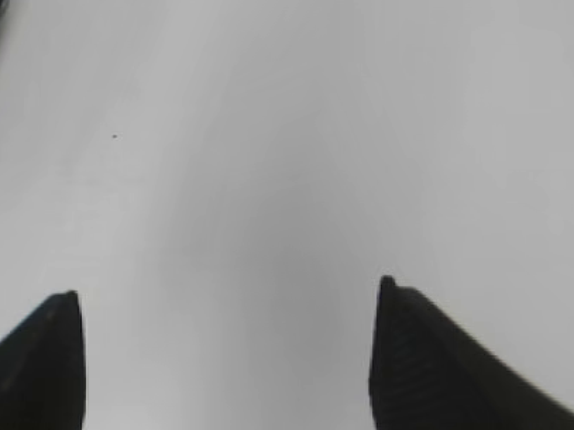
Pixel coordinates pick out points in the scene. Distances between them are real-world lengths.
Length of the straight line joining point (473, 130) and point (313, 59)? 10 centimeters
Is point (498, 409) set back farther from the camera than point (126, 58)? No
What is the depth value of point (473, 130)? 43 centimeters
